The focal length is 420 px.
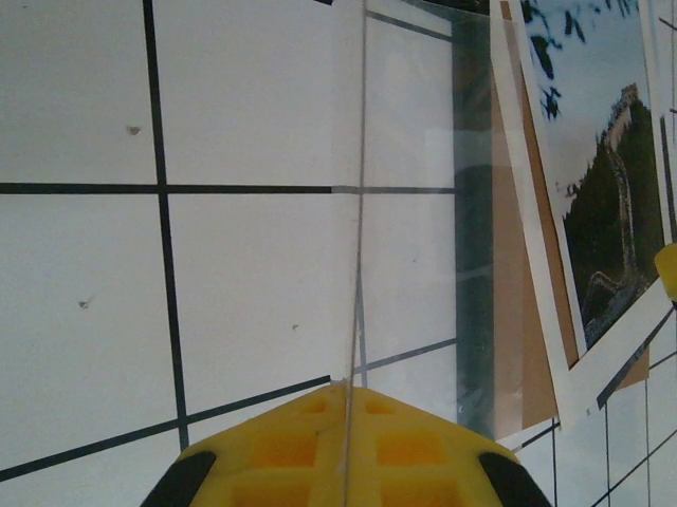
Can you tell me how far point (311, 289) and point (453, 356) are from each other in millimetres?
121

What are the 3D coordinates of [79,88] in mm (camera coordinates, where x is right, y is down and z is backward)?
(-97, -63, -156)

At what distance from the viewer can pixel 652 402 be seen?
0.475 metres

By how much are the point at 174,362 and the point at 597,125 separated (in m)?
0.415

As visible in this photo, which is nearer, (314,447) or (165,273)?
(314,447)

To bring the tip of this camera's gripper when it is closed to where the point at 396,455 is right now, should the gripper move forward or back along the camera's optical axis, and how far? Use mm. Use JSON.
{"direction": "back", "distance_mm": 22}

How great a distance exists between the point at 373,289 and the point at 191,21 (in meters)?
0.159

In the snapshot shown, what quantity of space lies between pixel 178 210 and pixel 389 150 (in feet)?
0.415

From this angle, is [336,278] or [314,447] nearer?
[314,447]

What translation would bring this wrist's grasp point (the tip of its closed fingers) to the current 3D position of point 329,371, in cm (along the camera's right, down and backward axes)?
(-0.5, 2.7, -12.9)

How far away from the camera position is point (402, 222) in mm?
251

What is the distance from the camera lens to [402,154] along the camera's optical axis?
9.84 inches

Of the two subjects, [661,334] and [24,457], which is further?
[661,334]

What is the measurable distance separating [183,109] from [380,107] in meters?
0.112

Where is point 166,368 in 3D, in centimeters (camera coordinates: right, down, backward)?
(-7.2, 4.7, -17.5)

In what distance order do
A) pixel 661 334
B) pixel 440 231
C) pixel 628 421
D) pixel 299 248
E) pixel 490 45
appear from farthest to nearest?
pixel 661 334 > pixel 628 421 > pixel 490 45 > pixel 440 231 > pixel 299 248

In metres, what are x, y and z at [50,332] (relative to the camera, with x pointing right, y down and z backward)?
(-0.105, 0.028, -0.152)

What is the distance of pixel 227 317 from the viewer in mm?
191

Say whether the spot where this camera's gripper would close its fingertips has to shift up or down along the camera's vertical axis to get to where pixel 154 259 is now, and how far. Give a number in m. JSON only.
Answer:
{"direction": "up", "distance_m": 0.033}

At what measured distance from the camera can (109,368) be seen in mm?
163

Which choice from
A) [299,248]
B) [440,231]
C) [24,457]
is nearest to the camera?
[24,457]

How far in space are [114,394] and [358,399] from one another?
126mm

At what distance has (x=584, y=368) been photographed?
1.243 ft

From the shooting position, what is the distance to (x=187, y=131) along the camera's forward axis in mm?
179

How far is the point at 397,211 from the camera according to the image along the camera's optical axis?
0.815ft

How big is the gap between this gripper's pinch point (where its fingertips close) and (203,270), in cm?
11.2

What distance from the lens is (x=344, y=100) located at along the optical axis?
226 mm
